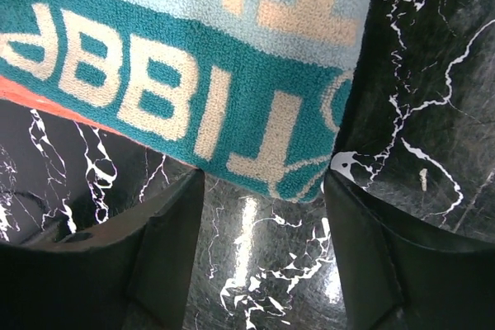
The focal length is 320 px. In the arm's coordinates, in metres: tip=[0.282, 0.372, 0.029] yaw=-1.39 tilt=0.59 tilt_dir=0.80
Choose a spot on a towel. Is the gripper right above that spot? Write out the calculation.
Towel: pixel (208, 47)
Where the gripper would land: (263, 177)
Error right in the picture: about -0.016 m
Error up in the picture: about 0.060 m
Picture right, in the arm's axes = (cos(yaw), sin(yaw)) = (cos(-1.39), sin(-1.39)) = (0.180, -0.984)
Picture up, in the arm's axes = (-sin(yaw), cos(yaw)) = (0.984, 0.180)
Move = error right * picture right + error up * picture up = -0.016 * (0.180, -0.984) + 0.060 * (0.984, 0.180) = (0.056, 0.027) m
New position = tip + move = (0.282, 0.372) + (0.056, 0.027) = (0.338, 0.399) m
Distance to move = sqrt(0.056^2 + 0.027^2) = 0.062 m
Lined up (within 0.02 m)? 0.062 >= 0.02, so no
